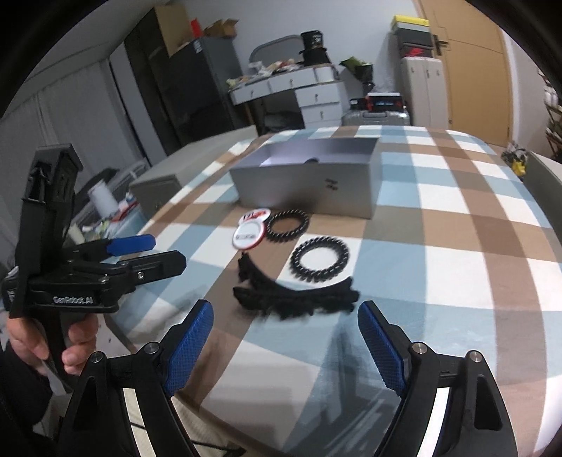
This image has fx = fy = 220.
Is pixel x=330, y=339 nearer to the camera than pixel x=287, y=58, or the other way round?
pixel x=330, y=339
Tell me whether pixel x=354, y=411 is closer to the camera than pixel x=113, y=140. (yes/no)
yes
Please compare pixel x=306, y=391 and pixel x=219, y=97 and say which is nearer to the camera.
pixel x=306, y=391
